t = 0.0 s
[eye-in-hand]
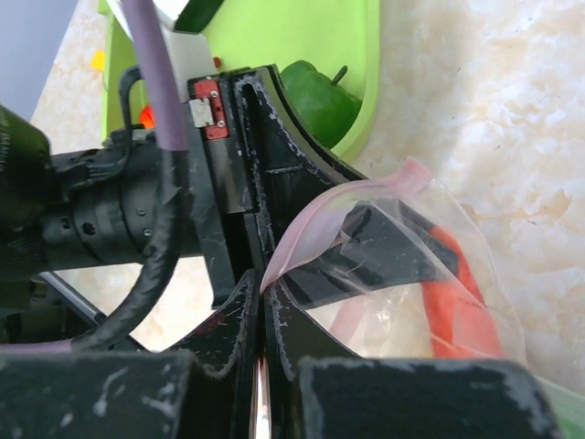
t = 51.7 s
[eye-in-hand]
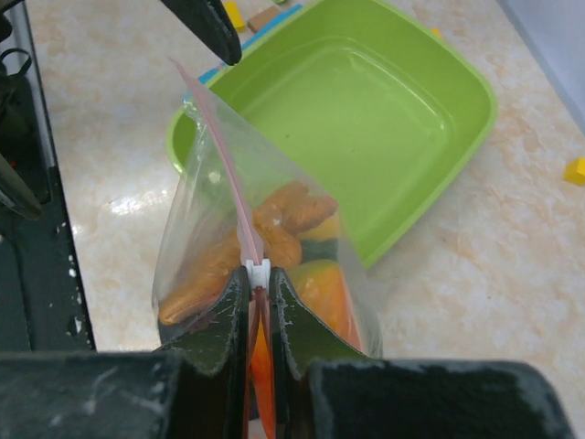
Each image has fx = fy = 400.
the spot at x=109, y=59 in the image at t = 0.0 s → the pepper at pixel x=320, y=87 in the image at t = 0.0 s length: 25 cm.
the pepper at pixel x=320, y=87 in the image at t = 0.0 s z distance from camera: 30 cm.
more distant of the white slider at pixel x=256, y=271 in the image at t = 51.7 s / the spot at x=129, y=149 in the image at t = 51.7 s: The spot at x=129, y=149 in the image at t = 51.7 s.
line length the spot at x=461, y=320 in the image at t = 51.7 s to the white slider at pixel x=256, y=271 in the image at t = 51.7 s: 41 cm.
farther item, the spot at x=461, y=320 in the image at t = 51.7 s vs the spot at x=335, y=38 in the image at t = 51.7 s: The spot at x=335, y=38 in the image at t = 51.7 s.
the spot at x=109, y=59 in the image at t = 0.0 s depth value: 40 cm.
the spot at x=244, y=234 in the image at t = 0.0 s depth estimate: 16 cm.
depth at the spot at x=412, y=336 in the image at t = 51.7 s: 47 cm.
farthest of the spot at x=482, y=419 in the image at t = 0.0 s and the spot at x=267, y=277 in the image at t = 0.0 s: The spot at x=267, y=277 in the image at t = 0.0 s.
